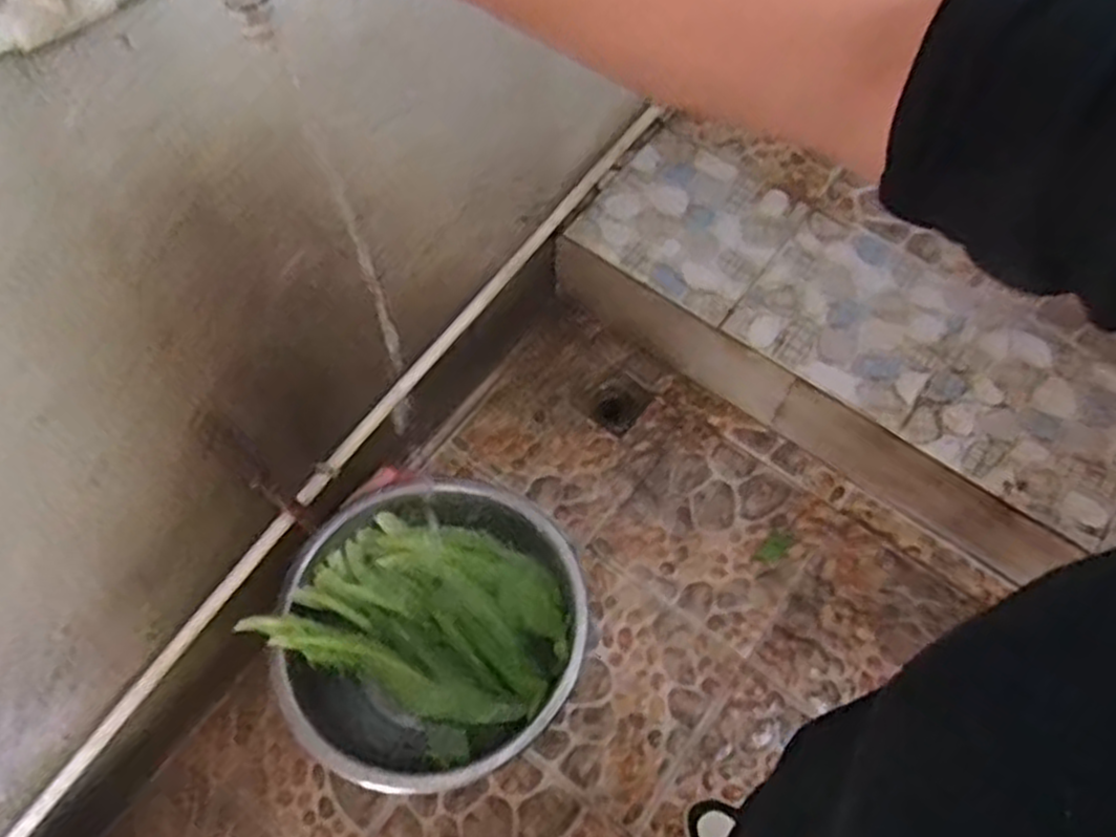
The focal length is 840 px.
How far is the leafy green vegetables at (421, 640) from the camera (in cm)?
98.0
